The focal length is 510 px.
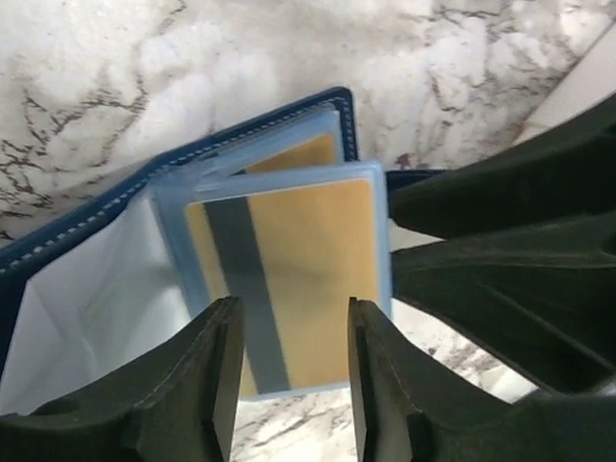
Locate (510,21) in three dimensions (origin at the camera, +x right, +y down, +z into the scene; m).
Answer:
(0.096, -0.099, 0.242)

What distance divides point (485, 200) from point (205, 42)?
10.5cm

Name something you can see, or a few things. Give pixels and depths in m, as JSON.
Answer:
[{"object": "golden-tan credit card", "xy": [288, 279], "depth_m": 0.162}]

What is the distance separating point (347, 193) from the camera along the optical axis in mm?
149

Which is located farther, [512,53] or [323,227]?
[512,53]

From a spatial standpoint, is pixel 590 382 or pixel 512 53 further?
pixel 512 53

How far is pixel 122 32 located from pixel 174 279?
7.2 centimetres

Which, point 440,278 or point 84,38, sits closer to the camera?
point 84,38

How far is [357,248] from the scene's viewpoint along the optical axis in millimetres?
159

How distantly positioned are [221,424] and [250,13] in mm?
116

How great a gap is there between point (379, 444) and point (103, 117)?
11.0 cm

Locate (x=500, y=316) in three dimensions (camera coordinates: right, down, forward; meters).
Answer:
(0.063, 0.028, 0.165)

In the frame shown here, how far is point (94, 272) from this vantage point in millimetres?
146

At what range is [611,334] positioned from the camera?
148mm

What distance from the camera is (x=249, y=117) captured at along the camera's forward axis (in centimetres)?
16.8

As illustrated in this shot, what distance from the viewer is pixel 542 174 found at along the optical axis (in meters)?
0.16

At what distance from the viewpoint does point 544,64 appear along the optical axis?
27.6 cm

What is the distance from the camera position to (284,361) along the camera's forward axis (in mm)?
174
